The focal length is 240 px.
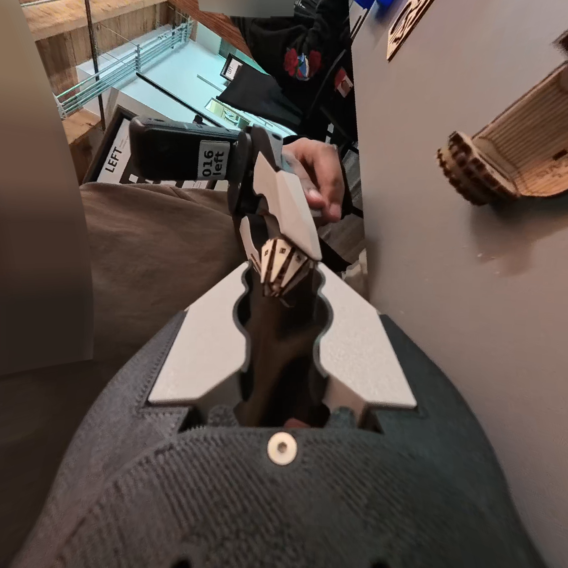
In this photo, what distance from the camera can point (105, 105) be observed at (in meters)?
3.49

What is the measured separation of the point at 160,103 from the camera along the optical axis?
3490 millimetres

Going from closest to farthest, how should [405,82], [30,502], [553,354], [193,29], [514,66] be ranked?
1. [553,354]
2. [514,66]
3. [30,502]
4. [405,82]
5. [193,29]

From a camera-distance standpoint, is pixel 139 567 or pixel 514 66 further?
pixel 514 66

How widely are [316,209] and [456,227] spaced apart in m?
0.08

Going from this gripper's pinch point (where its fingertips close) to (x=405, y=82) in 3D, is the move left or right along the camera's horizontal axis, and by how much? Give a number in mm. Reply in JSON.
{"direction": "right", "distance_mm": 123}

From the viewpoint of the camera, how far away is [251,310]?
26.1cm

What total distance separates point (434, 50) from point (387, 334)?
0.920ft

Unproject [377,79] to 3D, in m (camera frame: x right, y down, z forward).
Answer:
(0.126, -0.273, 0.319)

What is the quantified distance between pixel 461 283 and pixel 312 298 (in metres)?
0.16

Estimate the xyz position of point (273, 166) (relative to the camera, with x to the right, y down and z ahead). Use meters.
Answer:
(-0.007, -0.077, 0.156)

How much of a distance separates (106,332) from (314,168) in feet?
0.75

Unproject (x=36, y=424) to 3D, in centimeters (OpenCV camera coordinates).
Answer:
(-18.1, 10.2, 17.4)

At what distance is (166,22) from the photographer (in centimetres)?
419.6

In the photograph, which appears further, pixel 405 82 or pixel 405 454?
pixel 405 82

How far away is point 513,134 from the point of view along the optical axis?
8.9cm

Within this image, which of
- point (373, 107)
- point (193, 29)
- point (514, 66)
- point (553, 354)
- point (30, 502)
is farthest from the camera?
point (193, 29)

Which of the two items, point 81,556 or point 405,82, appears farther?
point 405,82

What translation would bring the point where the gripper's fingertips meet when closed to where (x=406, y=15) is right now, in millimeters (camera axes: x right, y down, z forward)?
(154, -322, 145)

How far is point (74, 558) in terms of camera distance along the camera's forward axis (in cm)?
3.7

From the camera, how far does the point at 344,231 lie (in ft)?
5.48

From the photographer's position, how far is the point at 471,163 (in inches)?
3.55

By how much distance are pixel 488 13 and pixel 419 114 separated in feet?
0.21

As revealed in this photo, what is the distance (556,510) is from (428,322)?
0.228 ft

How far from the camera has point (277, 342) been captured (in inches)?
8.98

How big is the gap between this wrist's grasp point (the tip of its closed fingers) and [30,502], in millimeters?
232

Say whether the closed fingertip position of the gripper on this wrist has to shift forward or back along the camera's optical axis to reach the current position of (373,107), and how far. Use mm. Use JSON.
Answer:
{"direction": "forward", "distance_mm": 145}
